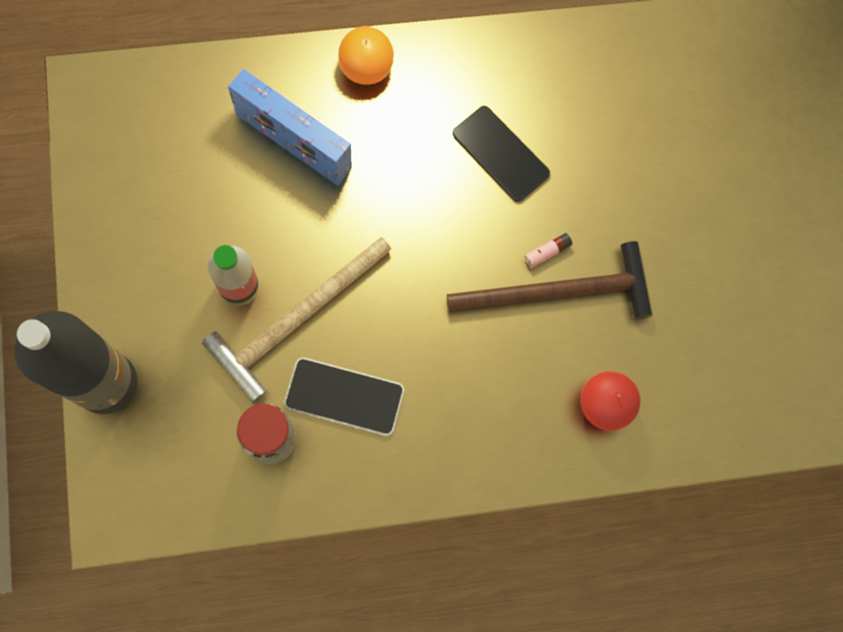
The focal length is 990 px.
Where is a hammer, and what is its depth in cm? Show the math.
Location: (287, 323)
Edges: (227, 373), (385, 239)
Span in the image = sqrt((385 - 227)^2 + (373 - 239)^2) = 207 px
Real span ≈ 29.0 cm
Depth = focal length * real span / span in the image = 990 * 29.0 / 207 = 138.7 cm
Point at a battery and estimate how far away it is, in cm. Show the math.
Location: (548, 250)
Edges: (527, 262), (570, 238)
Span in the image = sqrt((570 - 527)^2 + (262 - 238)^2) = 49 px
Real span ≈ 7.3 cm
Depth = focal length * real span / span in the image = 990 * 7.3 / 49 = 147.5 cm
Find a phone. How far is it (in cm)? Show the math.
Location: (500, 153)
Edges: (467, 117), (535, 188)
Span in the image = sqrt((535 - 467)^2 + (188 - 117)^2) = 98 px
Real span ≈ 14.9 cm
Depth = focal length * real span / span in the image = 990 * 14.9 / 98 = 150.5 cm
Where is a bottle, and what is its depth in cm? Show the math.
Location: (234, 275)
Edges: (215, 284), (252, 265)
Span in the image = sqrt((252 - 215)^2 + (284 - 265)^2) = 42 px
Real span ≈ 5.4 cm
Depth = focal length * real span / span in the image = 990 * 5.4 / 42 = 127.3 cm
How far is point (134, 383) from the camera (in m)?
1.351
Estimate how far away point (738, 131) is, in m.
1.507
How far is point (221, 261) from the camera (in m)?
1.262
